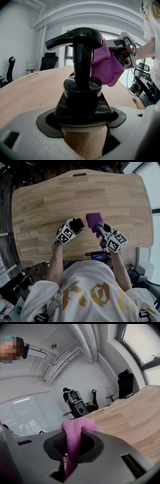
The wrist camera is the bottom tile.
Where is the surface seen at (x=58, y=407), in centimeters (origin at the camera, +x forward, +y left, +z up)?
(261.6, 128.5, -21.6)

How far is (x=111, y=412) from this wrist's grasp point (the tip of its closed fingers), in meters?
0.375

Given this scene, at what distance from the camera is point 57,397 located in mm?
2778

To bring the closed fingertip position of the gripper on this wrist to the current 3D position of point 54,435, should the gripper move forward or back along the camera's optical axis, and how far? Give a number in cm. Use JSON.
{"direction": "back", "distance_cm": 4.1}

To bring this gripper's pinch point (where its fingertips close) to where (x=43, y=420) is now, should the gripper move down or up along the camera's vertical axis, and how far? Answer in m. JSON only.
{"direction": "down", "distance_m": 0.675}

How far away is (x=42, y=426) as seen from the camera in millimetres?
1555

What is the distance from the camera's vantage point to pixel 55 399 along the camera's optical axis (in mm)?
2706

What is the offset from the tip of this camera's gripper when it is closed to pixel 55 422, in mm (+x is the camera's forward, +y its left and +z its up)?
(2017, 1201, -921)

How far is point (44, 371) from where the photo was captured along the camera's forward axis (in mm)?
1550

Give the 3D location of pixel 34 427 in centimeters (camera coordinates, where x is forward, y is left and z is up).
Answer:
(126.4, 176.6, -96.6)

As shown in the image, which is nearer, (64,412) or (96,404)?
(96,404)

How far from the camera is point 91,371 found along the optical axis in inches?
68.30

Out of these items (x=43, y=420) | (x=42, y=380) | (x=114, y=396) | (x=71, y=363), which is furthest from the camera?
(x=42, y=380)

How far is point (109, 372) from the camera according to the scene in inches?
59.47

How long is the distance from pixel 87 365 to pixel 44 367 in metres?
2.182

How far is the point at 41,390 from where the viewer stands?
2.077 meters

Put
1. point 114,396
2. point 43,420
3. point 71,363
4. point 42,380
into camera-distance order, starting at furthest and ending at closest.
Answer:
1. point 42,380
2. point 71,363
3. point 43,420
4. point 114,396

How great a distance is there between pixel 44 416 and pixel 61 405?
1265 millimetres

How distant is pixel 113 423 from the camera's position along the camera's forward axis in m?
0.244

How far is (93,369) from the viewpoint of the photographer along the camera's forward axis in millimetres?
1683

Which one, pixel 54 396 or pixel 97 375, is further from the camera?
pixel 54 396

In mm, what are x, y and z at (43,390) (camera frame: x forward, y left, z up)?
(2149, 2051, 780)

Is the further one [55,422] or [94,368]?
[55,422]

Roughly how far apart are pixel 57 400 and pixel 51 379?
129.0 centimetres

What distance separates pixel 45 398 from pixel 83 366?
247.0cm

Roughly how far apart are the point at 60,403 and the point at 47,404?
2.738ft

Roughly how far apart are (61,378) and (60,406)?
1.706 m
